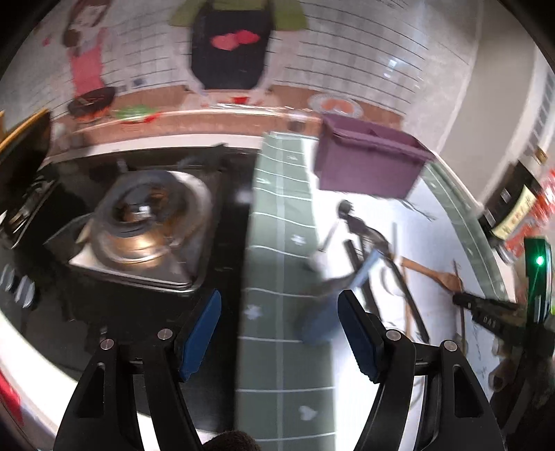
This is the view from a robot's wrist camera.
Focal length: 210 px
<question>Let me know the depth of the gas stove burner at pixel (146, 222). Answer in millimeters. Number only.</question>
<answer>201</answer>
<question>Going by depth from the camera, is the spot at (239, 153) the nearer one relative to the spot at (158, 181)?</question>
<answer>Nope.</answer>
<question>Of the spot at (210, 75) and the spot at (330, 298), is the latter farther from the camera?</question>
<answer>Nope.</answer>
